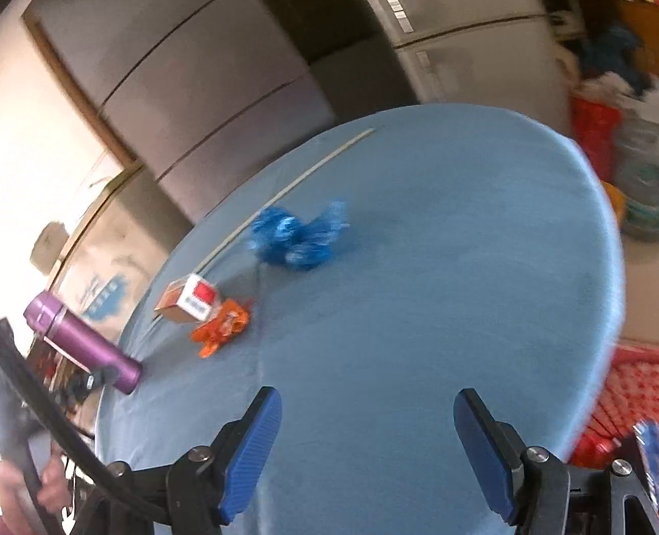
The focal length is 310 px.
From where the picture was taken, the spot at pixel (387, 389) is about 199 mm away.
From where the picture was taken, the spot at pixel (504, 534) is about 102 mm away.
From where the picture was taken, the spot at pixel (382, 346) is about 226 mm away.
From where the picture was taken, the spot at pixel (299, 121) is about 808 mm away.
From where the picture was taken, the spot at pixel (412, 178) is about 375 mm away.
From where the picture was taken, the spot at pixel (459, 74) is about 708 mm away.
